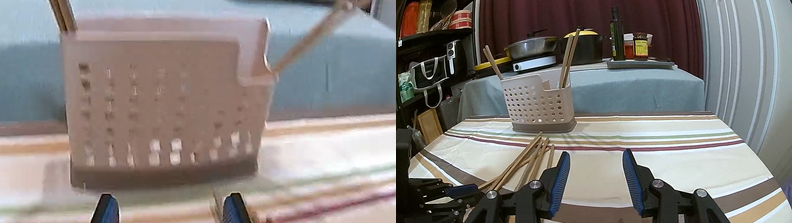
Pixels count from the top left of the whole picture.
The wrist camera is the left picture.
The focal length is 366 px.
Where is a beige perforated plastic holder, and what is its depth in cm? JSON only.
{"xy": [164, 111], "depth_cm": 30.0}
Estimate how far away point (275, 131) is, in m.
0.444
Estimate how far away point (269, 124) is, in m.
0.455
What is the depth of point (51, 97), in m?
0.526
